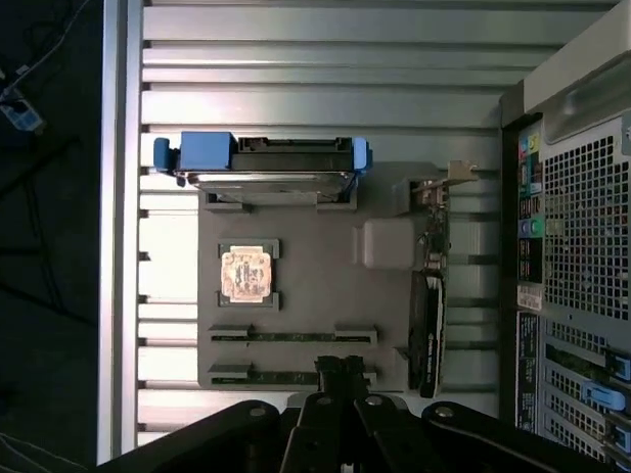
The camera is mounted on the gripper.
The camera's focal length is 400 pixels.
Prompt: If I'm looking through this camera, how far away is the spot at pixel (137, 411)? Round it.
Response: 37 cm

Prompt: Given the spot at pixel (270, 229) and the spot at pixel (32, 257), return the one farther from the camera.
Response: The spot at pixel (32, 257)

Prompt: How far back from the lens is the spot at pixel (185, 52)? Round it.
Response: 38 cm

